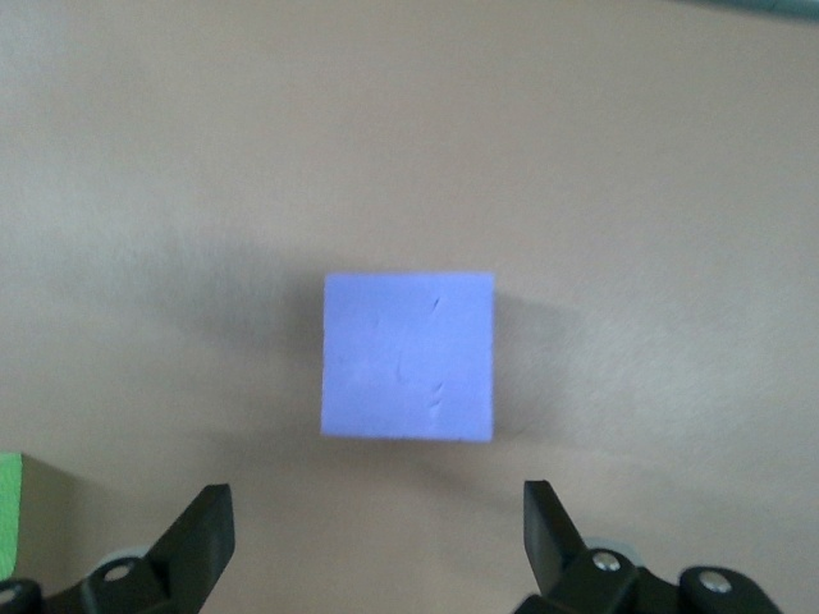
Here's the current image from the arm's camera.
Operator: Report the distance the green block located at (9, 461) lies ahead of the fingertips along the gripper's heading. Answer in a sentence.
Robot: The green block located at (9, 461) lies ahead of the gripper tips, along the gripper axis, by 3.4 inches.
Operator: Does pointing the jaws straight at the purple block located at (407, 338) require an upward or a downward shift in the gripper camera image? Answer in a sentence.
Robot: Judging by the wrist camera, the tool tip reaches alignment with the purple block located at (407, 338) by moving up.
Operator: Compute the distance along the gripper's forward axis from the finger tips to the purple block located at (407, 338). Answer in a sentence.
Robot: In the pointing direction, the distance still to close between the jaws and the purple block located at (407, 338) is 0.9 inches.
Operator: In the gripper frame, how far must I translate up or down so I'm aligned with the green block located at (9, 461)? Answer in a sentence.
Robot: For the arm to point straight at the green block located at (9, 461), its up/down shift in the gripper's own frame is 1.1 inches down.
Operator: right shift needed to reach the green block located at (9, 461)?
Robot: No
